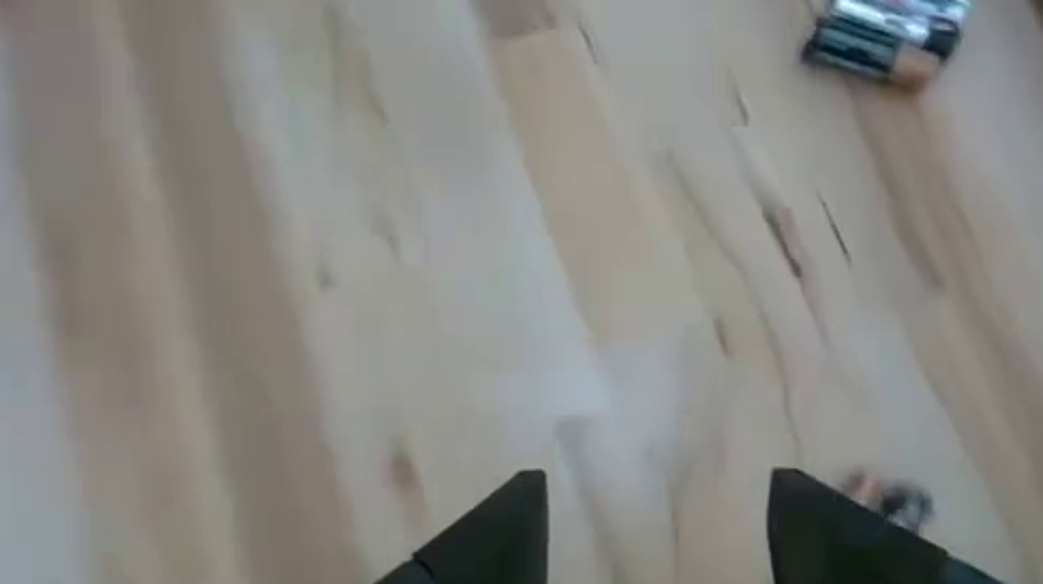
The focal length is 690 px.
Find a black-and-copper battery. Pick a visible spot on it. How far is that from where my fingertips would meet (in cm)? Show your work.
Where the fingertips would meet: pixel (653, 502), depth ≈ 10.9 cm
Black-and-copper battery: pixel (887, 37), depth ≈ 26.0 cm
Ahead = object depth - fingertip depth = 26.0 - 10.9 = 15.1 cm
Right of the fingertips ≈ 10.3 cm
Down from the fingertips ≈ -15.0 cm
Straight-line distance = √(ahead² + right² + down²) = √(15.1² + 10.3² + (-15.0)²) = 23.6 cm
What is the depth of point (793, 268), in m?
0.251
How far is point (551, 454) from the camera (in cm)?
23.3
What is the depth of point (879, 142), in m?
0.263
